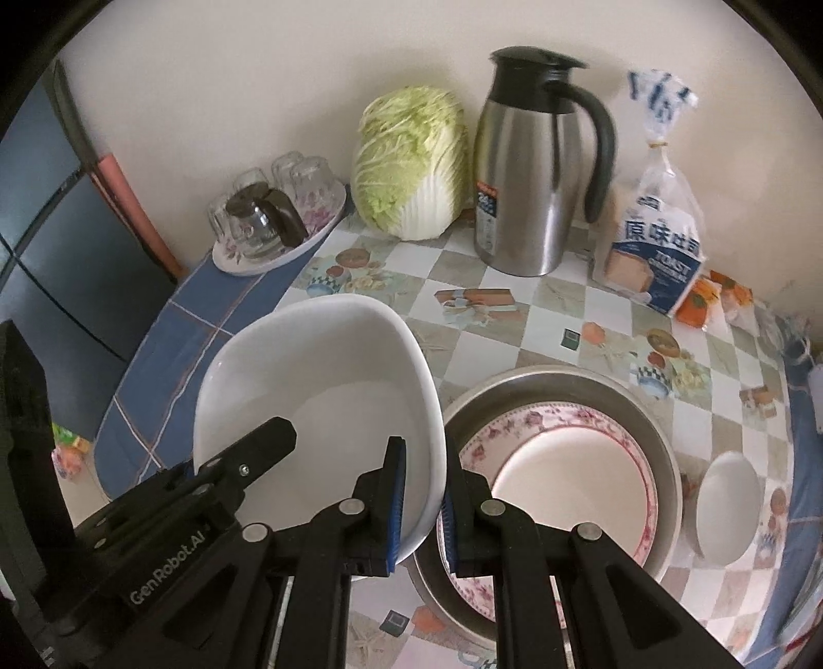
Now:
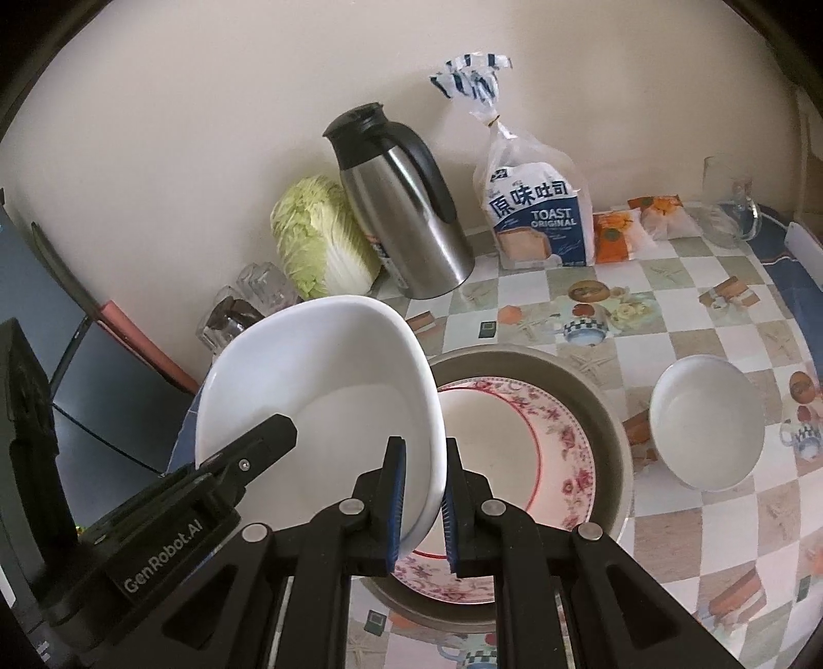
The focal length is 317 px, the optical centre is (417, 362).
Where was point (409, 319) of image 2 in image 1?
[484, 290]
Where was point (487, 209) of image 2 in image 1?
[620, 224]
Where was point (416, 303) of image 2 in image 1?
[494, 273]
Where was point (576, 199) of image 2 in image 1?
[699, 265]
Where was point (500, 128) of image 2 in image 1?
[663, 158]
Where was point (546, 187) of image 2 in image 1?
[682, 238]
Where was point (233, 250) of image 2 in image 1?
[279, 131]
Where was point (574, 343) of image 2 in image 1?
[643, 389]
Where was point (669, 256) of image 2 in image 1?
[728, 340]
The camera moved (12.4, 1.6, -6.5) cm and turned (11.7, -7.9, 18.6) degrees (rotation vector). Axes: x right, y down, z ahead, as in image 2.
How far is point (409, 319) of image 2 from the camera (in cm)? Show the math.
Match in image 1: (484, 290)
Lens distortion: small
Without the rotation = (484, 290) rotated by (-11.7, 7.9, -18.6) degrees = (511, 329)
Parallax in x = 511 - 409 = 102 px
Pixels from centre = 511 - 417 = 94 px
Depth = (focal length * move right - pixels from centre * move ahead) / parallax = (317 * 12.4 - 94 * (-6.5)) / 102 = (3930.8 - (-611)) / 102 = 4541.8 / 102 = 44.5 cm
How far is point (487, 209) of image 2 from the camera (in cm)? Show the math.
Match in image 1: (620, 224)
Lens distortion: too large to triangulate
Depth ~ 33.3 cm
